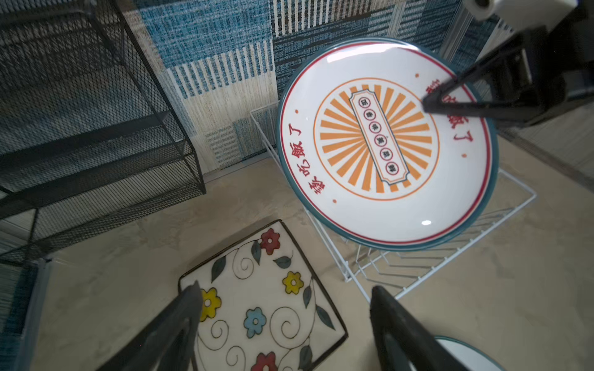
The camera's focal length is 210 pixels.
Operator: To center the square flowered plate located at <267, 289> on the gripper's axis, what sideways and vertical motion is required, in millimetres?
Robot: The in-plane displacement from the gripper axis to the square flowered plate located at <267, 289> amounts to 34 mm to the left and 224 mm down.
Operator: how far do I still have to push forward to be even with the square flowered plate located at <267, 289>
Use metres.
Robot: Only counting the approach direction, the square flowered plate located at <267, 289> is forward of the fingertip plane by 0.172 m.
